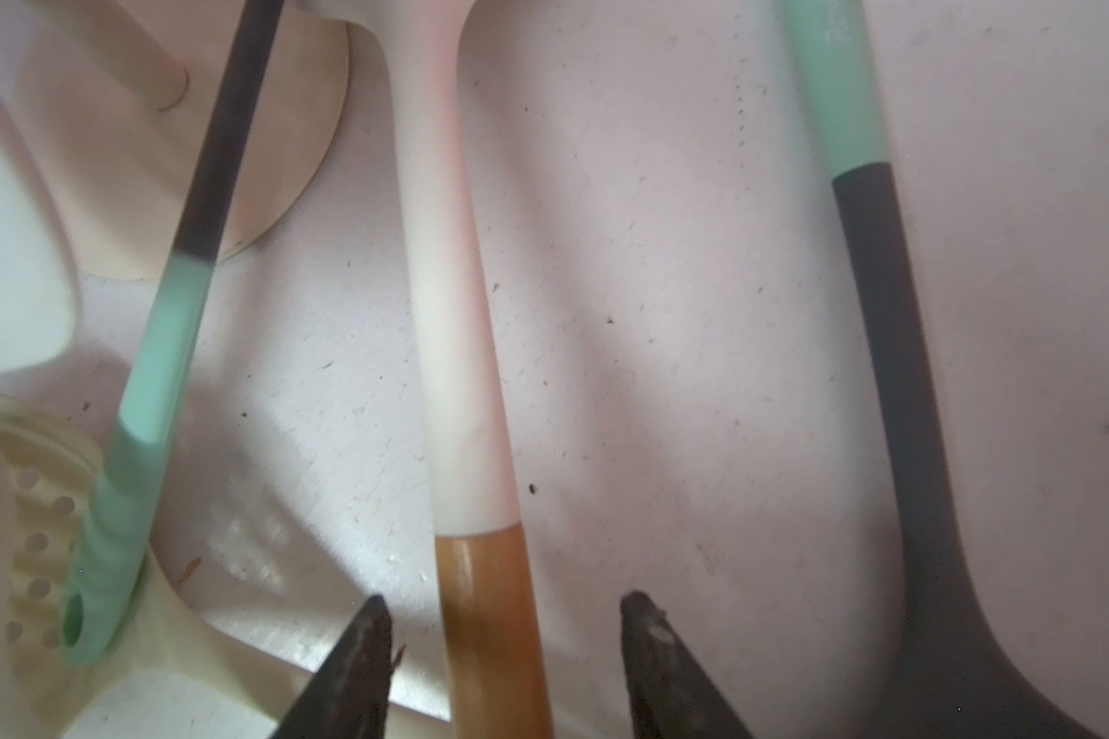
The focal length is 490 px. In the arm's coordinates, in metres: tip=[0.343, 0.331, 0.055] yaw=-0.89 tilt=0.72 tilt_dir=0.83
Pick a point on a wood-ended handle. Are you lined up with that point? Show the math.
Wood-ended handle: pixel (484, 664)
Going straight down, the gripper lands at: (505, 622)
Offset right in the picture ≈ -0.002 m
Offset up in the picture ≈ -0.005 m
Picture right, in the arm's axes = (cos(yaw), sin(yaw)) = (cos(-0.89), sin(-0.89)) = (0.629, -0.777)
Picture up, in the arm's axes = (-sin(yaw), cos(yaw)) = (0.777, 0.629)
Move = offset right × picture right + offset up × picture up = -0.002 × (0.629, -0.777) + (-0.005) × (0.777, 0.629) = (-0.005, -0.002) m
Goal = tip + move = (0.343, 0.331) + (-0.005, -0.002) = (0.338, 0.329) m
Length of the move = √((-0.005)² + (-0.002)²) = 0.005 m
Lined up (within 0.02 m)? 0.005 < 0.02, so yes
